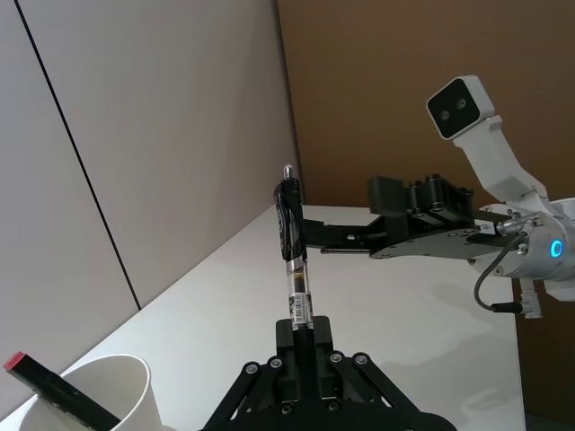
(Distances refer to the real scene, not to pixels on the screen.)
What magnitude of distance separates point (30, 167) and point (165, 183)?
8.15 inches

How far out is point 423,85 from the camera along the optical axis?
2.450 ft

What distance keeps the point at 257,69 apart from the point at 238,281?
19.17 inches

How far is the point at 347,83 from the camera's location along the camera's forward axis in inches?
32.51

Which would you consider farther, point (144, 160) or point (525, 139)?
point (525, 139)

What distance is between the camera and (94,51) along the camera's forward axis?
0.473m

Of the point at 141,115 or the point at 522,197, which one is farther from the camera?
the point at 141,115

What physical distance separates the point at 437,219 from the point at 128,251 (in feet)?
1.566

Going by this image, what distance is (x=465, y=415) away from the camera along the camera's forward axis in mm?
324

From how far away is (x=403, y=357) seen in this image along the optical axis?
399mm

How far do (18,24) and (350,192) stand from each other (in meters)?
0.727

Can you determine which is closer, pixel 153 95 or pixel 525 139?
pixel 153 95

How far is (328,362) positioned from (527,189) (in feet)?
0.874

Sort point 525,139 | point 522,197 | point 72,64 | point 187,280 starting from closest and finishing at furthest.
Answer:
point 522,197 → point 72,64 → point 187,280 → point 525,139

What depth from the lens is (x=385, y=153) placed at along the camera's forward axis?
0.843 m

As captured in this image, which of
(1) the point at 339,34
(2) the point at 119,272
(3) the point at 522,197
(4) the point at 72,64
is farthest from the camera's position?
(1) the point at 339,34

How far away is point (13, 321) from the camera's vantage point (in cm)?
40.4

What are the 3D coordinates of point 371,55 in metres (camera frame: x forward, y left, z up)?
(0.775, -0.180, 0.342)

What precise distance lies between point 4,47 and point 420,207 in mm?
468

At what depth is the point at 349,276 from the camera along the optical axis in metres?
0.571

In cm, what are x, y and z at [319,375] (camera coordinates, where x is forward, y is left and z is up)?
(15.3, -1.3, -7.2)

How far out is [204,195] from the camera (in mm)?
682

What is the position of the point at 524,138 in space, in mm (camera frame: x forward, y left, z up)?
(693, -464, 142)
